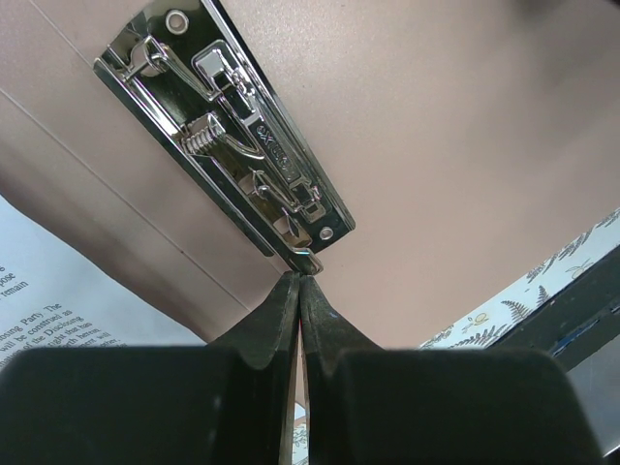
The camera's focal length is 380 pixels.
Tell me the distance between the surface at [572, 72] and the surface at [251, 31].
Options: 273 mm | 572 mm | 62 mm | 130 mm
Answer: 130 mm
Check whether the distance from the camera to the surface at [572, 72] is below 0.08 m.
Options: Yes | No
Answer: No
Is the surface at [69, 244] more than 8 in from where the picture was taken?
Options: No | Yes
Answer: No
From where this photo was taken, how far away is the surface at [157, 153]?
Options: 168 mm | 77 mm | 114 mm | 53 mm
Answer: 114 mm
